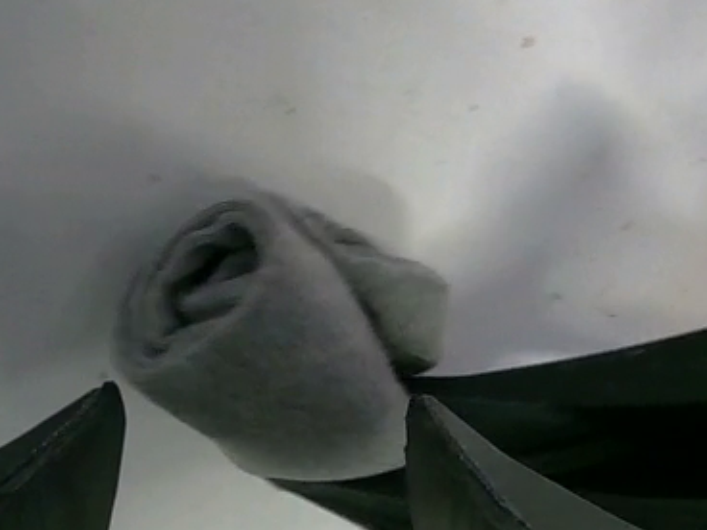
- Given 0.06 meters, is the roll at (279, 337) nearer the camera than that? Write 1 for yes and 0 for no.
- 0
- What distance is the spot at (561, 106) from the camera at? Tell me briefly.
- Somewhere near 0.234 meters.
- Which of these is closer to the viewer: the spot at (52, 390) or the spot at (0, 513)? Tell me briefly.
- Pretty sure it's the spot at (0, 513).
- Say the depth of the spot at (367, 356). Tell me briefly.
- The camera is 0.159 meters from the spot at (367, 356).
